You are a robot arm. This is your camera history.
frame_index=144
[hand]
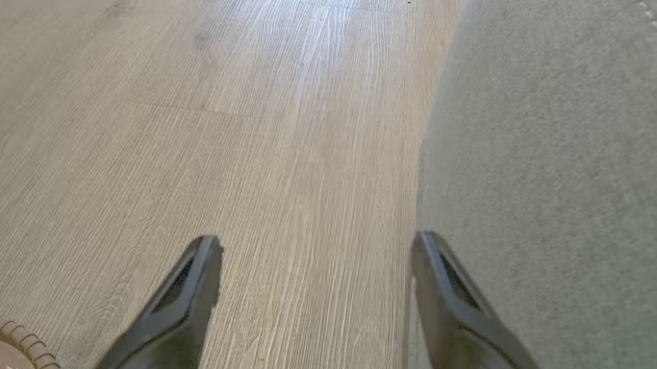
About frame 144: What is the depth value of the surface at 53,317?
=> About 41.5 cm
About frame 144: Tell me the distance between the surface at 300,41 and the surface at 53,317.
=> About 49.3 cm
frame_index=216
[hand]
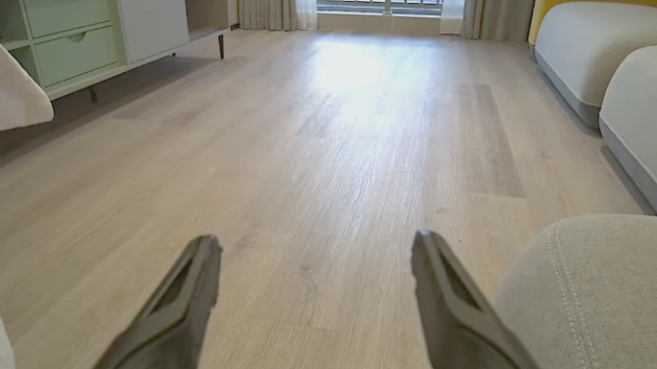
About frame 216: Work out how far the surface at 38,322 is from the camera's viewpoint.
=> About 82.3 cm
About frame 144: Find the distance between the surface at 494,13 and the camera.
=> About 25.5 cm
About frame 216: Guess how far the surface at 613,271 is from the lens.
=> About 39.6 cm
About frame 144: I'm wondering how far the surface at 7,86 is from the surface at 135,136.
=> About 21.8 cm
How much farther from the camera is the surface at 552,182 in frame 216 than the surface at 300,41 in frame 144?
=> 62.6 cm
